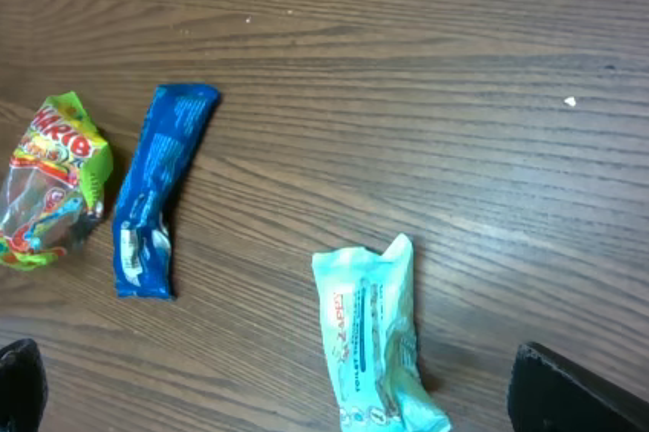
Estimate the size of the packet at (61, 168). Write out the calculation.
True size ≈ 15.1 cm
Edges: (28, 269), (82, 109)
Size in the image = √((82 - 28)² + (269 - 109)²) = 169 px
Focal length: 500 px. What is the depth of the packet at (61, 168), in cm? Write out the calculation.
Distance = focal length · true size / size in the image = 500 · 15.1 / 169 = 44.7 cm
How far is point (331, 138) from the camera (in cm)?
37.1
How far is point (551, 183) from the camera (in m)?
0.307
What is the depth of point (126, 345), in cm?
42.0
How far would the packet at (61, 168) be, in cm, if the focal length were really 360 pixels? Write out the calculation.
Distance = focal length · true size / size in the image = 360 · 15.1 / 169 = 32.2 cm
